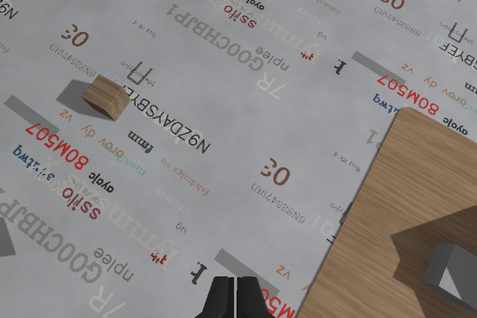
sideways and up-down end effector shift to the cube at pixel (107, 97):
9 cm left / 9 cm up.
point (136, 289) left/right of gripper:
Left.
planar fingertip move to point (240, 97):
0 cm right / 9 cm up.
